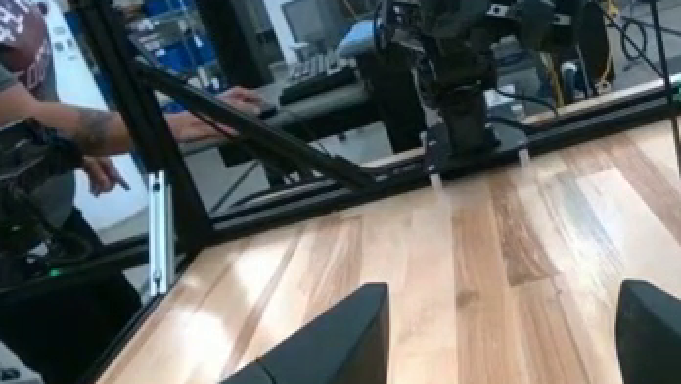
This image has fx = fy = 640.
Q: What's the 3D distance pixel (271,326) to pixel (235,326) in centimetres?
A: 4.1
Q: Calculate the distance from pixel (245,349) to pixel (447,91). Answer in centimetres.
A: 36.9
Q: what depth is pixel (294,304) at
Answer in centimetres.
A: 56.8
